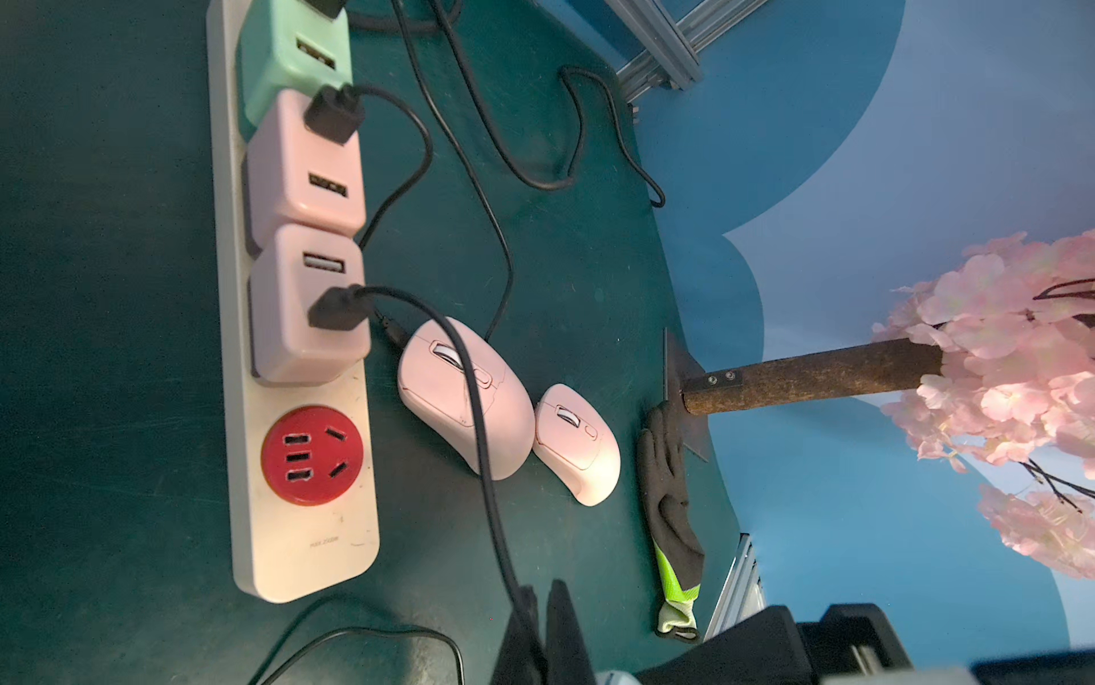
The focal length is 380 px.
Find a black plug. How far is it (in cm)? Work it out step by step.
Location: (336, 110)
Edges: (321, 135), (353, 87)
Span in the image = √((353 − 321)² + (135 − 87)²) = 58 px
Real span ≈ 1.8 cm
Distance from the camera = focal length × real span / span in the image = 380 × 1.8 / 58 = 11.8 cm
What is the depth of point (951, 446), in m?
0.35
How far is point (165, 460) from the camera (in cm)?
13.9
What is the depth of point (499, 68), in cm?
32.9
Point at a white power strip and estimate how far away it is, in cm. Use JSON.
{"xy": [298, 548], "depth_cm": 14.3}
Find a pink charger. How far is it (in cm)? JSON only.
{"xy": [305, 186], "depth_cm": 12.5}
